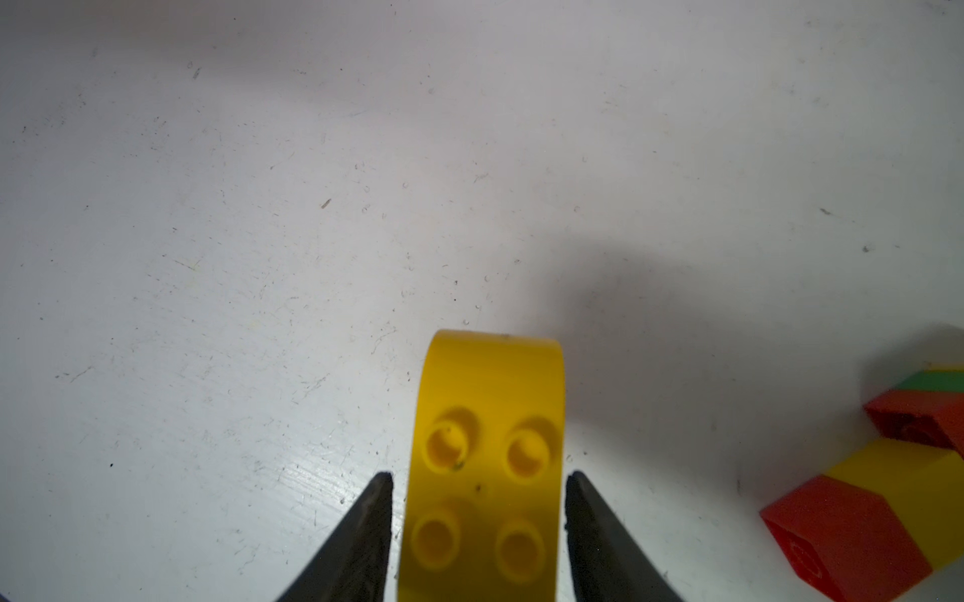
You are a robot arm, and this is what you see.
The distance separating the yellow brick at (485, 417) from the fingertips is 3.6 centimetres.
